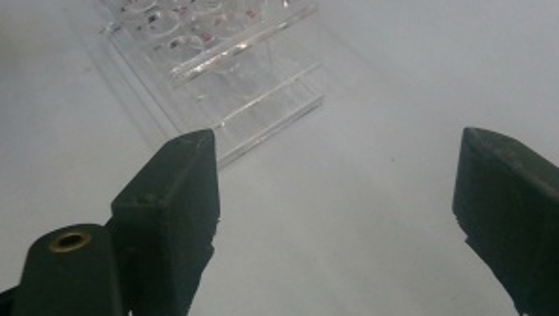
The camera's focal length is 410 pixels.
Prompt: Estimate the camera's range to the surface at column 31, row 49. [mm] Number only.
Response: 310

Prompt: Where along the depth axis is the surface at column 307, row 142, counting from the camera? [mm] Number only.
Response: 236

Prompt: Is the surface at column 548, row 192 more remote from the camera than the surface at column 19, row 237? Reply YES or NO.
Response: NO.

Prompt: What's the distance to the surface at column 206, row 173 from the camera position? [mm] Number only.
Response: 93

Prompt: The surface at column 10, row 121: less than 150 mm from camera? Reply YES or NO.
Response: NO.

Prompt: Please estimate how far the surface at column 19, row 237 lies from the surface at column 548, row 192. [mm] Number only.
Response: 246

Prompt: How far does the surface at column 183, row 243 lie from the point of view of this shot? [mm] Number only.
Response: 79

